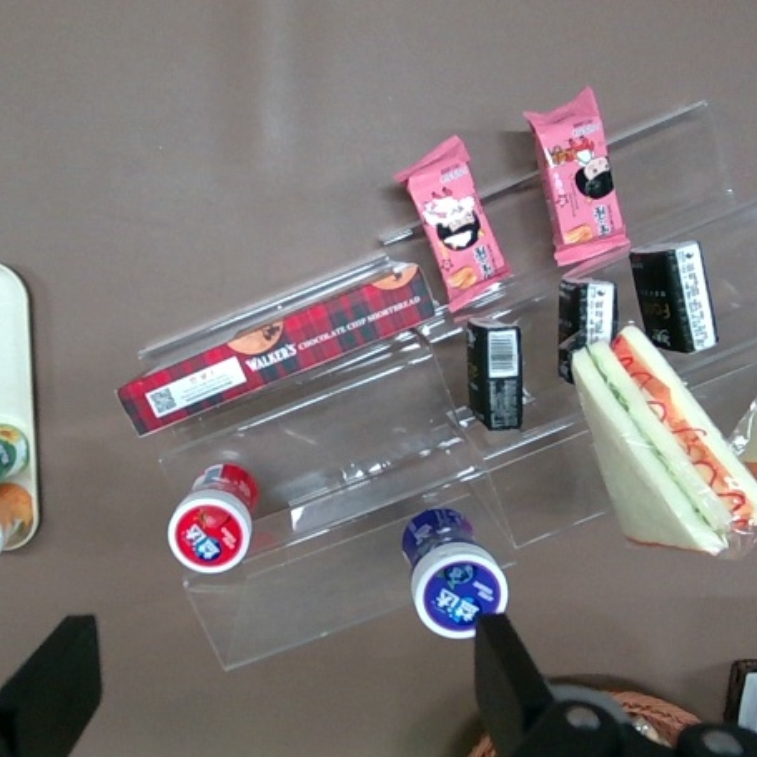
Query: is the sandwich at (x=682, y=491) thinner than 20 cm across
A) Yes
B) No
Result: A
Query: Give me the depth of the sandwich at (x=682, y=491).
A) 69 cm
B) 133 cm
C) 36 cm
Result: C
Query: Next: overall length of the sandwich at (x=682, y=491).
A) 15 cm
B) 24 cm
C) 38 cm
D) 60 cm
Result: A
